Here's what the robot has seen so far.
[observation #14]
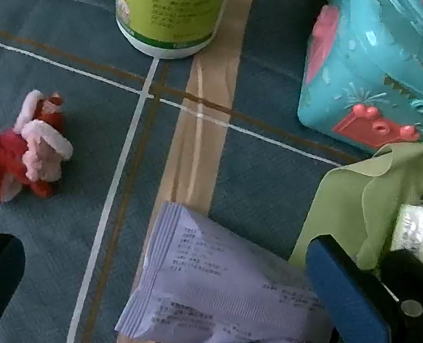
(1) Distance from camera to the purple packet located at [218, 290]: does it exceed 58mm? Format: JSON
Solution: {"result": true}
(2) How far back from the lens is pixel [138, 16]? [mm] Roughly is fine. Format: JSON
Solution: {"result_mm": 140}
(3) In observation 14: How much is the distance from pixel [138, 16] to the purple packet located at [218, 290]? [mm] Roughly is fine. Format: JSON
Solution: {"result_mm": 124}
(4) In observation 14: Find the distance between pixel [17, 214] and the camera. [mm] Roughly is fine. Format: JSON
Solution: {"result_mm": 133}
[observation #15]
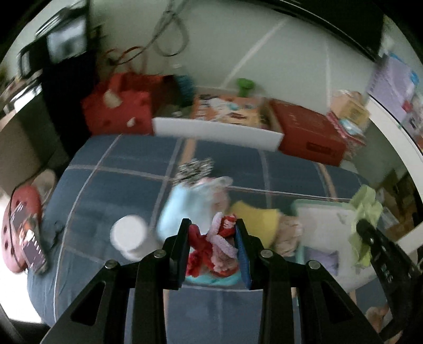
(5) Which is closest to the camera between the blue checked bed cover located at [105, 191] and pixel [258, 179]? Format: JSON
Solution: {"result": "blue checked bed cover located at [105, 191]"}
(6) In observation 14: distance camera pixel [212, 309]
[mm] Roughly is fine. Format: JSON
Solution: {"result_mm": 121}
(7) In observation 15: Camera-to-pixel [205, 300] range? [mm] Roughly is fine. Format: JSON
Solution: {"result_mm": 220}
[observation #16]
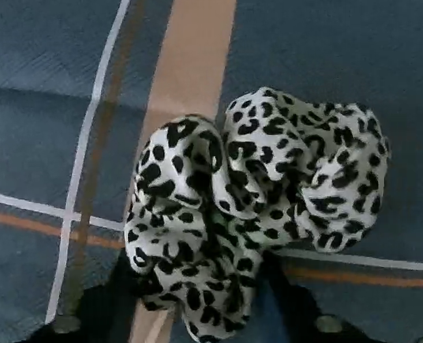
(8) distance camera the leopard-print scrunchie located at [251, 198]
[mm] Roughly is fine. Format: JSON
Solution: {"result_mm": 98}
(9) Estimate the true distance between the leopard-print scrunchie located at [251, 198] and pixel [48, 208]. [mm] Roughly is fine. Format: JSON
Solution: {"result_mm": 73}
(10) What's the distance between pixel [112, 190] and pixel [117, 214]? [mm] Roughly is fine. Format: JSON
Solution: {"result_mm": 9}
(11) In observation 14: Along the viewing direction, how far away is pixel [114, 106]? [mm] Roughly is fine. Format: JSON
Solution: {"result_mm": 157}
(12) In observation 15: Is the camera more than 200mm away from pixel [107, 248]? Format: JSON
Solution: {"result": true}
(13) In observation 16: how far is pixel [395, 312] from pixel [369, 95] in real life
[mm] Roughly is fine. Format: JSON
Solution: {"result_mm": 92}
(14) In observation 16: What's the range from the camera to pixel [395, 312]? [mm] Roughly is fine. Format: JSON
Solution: {"result_mm": 124}
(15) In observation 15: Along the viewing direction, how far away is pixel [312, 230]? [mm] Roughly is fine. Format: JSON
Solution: {"result_mm": 308}
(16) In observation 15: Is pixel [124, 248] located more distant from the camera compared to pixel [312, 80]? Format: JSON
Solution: {"result": false}
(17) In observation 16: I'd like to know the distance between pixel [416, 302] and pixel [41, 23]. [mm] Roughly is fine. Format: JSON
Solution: {"result_mm": 199}
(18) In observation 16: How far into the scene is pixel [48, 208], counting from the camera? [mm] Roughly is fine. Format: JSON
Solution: {"result_mm": 118}
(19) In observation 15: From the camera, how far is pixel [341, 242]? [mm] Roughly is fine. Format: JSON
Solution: {"result_mm": 288}
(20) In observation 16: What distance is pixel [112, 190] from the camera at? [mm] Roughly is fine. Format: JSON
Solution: {"result_mm": 122}
